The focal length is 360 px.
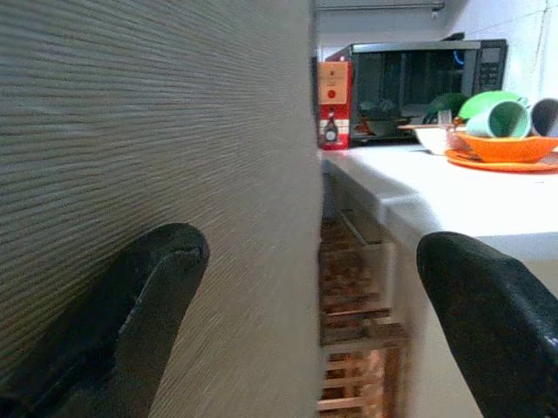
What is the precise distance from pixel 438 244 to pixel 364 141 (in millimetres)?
886

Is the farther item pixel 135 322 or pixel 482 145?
pixel 482 145

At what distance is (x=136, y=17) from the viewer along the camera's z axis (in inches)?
3.43

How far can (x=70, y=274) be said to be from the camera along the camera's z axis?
7.6 centimetres

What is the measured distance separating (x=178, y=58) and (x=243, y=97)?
58 mm

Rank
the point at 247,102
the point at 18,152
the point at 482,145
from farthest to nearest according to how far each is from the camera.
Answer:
the point at 482,145, the point at 247,102, the point at 18,152

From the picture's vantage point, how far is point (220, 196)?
13.7 centimetres

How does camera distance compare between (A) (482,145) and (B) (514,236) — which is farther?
(A) (482,145)

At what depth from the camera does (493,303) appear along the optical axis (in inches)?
2.72

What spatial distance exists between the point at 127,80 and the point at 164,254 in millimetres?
44

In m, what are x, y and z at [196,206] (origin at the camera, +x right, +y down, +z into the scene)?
(-0.029, -0.001, 0.119)

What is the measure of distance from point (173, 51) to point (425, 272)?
96 mm

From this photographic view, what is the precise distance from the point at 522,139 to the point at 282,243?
0.66m

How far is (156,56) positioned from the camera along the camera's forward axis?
9.6cm

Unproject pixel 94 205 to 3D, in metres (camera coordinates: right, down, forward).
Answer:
(-0.043, -0.001, 0.080)

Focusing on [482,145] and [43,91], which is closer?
[43,91]

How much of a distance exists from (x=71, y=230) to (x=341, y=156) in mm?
840

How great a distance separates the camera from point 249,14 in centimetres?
16.8

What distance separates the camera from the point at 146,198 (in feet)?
0.31

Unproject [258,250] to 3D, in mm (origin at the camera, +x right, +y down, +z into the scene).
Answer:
(-12, 22, 185)

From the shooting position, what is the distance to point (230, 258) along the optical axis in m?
0.15

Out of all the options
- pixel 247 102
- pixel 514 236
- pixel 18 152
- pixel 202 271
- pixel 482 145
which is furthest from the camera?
pixel 482 145

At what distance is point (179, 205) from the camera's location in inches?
4.32
